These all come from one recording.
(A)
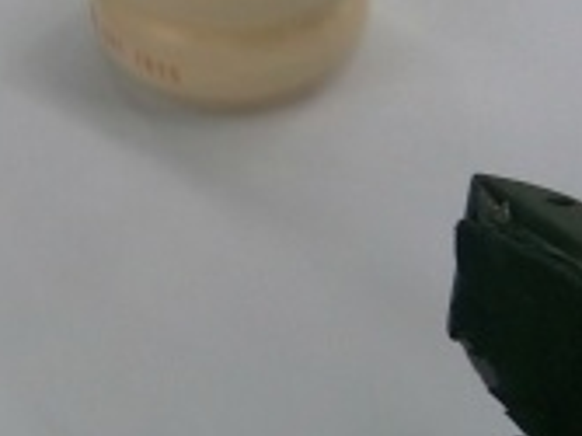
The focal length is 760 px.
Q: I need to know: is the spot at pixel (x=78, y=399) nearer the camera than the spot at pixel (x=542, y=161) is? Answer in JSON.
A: {"answer": true}
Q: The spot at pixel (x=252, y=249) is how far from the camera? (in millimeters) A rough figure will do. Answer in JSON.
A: {"answer_mm": 235}
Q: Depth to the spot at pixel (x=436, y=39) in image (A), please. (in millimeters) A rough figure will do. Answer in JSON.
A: {"answer_mm": 302}
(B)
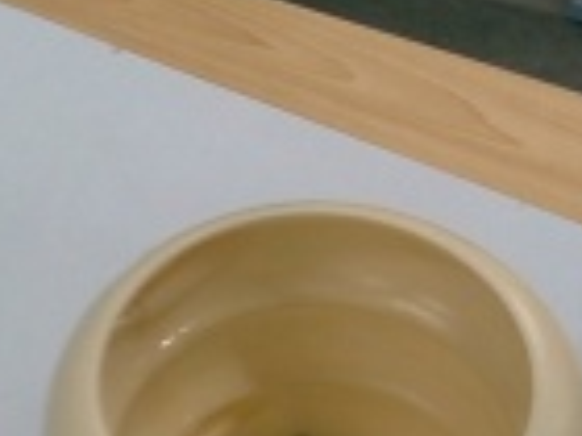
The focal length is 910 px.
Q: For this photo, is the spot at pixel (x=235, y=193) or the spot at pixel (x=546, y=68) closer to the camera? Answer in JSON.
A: {"answer": "spot at pixel (x=235, y=193)"}
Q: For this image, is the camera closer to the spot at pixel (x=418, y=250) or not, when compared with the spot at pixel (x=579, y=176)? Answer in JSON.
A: {"answer": true}
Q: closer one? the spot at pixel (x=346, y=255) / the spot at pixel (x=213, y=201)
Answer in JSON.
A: {"answer": "spot at pixel (x=346, y=255)"}
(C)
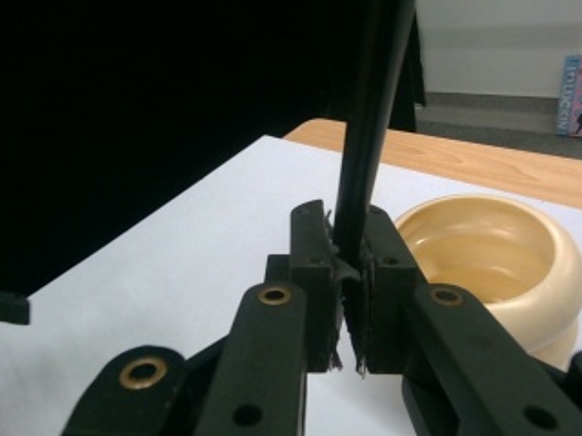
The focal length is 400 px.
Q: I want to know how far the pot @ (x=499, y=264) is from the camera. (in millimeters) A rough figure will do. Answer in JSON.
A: {"answer_mm": 239}
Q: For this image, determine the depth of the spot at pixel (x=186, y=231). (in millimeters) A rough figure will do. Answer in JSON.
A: {"answer_mm": 467}
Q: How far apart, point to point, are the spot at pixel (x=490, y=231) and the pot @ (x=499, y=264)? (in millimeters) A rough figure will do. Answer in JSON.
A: {"answer_mm": 25}
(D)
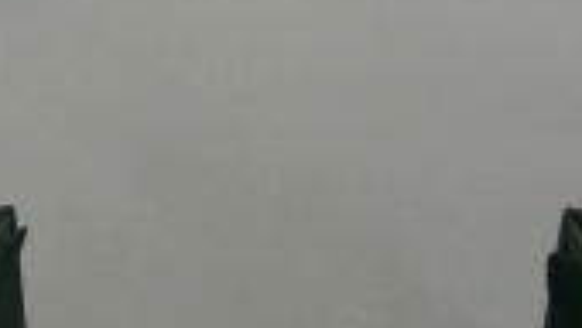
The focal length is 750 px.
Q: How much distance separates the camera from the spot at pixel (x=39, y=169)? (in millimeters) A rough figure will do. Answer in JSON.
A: {"answer_mm": 201}
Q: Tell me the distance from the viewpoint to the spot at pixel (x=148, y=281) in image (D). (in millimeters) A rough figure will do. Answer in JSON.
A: {"answer_mm": 184}
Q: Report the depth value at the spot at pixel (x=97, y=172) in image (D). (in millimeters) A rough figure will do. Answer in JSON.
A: {"answer_mm": 204}
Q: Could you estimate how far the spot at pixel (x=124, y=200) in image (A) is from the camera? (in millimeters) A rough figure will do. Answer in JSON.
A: {"answer_mm": 243}
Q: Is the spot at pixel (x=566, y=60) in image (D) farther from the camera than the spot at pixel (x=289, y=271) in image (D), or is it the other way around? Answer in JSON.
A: {"answer": "spot at pixel (x=566, y=60) in image (D)"}
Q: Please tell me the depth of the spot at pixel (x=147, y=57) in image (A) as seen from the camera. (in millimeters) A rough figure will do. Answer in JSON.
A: {"answer_mm": 254}
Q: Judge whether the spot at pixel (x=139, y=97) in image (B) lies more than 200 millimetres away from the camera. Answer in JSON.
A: {"answer": true}
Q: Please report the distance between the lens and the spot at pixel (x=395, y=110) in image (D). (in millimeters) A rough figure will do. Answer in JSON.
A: {"answer_mm": 238}
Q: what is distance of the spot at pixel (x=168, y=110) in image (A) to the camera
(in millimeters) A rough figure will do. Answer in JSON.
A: {"answer_mm": 270}
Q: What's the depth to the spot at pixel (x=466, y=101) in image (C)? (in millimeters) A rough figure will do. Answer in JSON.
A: {"answer_mm": 1683}
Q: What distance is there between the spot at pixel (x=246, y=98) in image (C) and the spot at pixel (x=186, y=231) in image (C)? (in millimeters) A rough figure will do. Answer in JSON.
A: {"answer_mm": 679}
